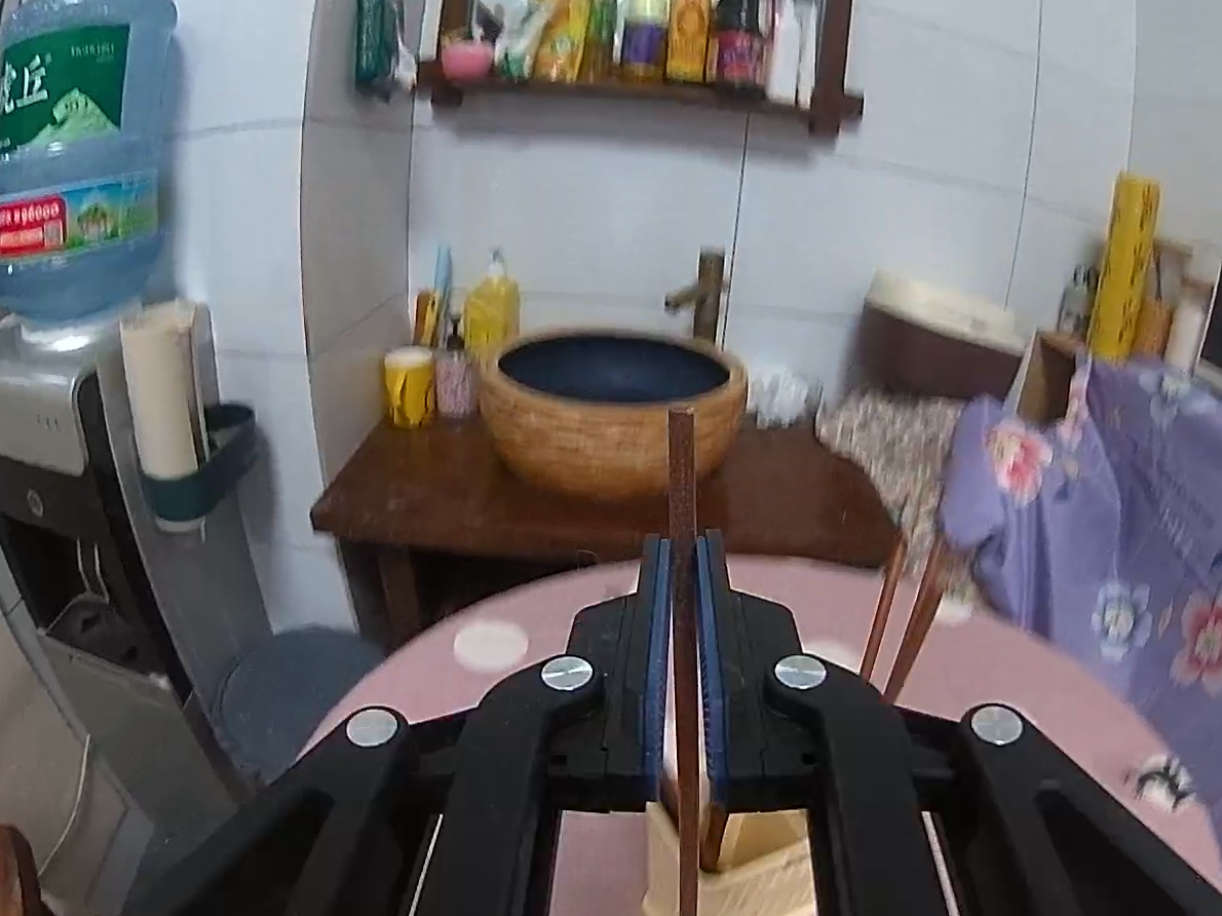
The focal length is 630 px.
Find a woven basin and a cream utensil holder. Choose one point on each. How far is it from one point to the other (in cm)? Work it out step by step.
Woven basin: at (616, 411), depth ~ 74.4 cm
Cream utensil holder: at (734, 883), depth ~ 22.5 cm
Gap in the image plane ~ 22.8 cm
Depth gap = 74.4 - 22.5 = 51.9 cm
Distance = sqrt(gap in the image plane**2 + depth gap**2) = sqrt(22.8**2 + 51.9**2) = 56.7 cm
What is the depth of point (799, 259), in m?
1.131
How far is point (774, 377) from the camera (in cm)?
114.7
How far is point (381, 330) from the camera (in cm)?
95.5
